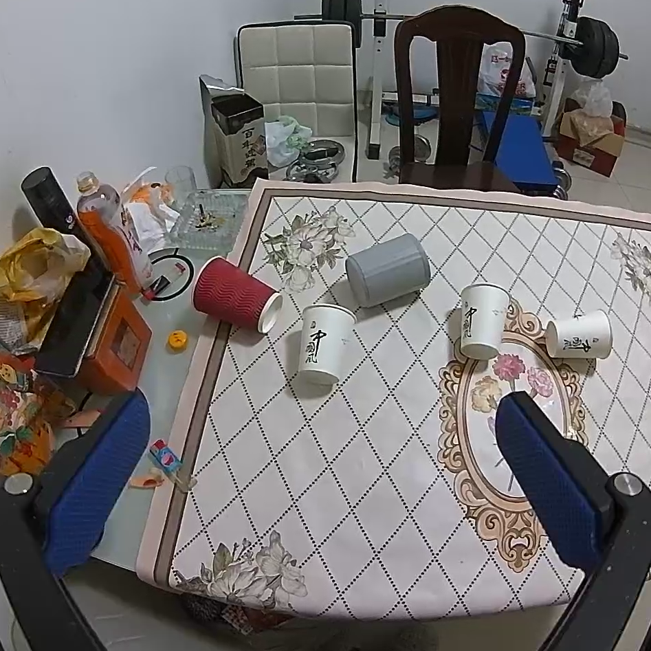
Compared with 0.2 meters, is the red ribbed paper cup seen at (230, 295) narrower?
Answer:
yes
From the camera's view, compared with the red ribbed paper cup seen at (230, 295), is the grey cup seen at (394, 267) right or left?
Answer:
right
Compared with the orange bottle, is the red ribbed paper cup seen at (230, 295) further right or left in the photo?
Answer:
right
